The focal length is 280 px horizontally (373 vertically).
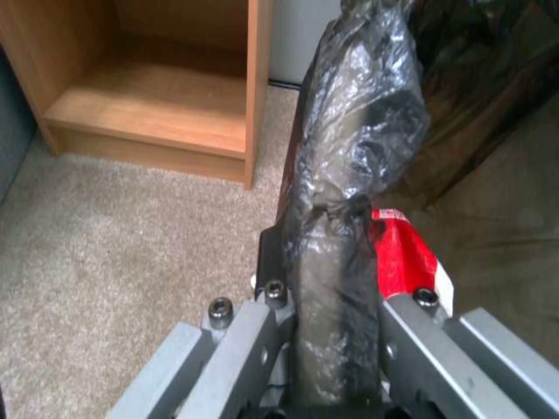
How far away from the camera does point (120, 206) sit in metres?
0.507

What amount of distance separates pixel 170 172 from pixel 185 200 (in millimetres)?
68

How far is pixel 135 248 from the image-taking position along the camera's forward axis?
1.542ft

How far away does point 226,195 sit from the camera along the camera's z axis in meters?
0.550

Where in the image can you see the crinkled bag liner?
(356,117)

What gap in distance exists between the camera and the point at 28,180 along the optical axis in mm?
505

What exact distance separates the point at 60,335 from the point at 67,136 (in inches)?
11.77

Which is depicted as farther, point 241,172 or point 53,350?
point 241,172

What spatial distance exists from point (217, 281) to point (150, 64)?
16.31 inches

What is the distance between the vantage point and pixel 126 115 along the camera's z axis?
53.4cm

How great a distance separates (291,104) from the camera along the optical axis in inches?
28.58

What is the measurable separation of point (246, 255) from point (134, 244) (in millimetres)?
184

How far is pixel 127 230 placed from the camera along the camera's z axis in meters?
0.485

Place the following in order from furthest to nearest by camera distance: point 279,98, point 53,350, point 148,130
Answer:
point 279,98 > point 148,130 > point 53,350

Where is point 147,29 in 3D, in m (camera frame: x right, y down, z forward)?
(-0.323, -0.332, 0.690)

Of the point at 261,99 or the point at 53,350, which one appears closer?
the point at 53,350

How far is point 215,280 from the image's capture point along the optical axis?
45.8 cm

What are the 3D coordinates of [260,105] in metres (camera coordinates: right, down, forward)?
(-0.038, -0.155, 0.559)
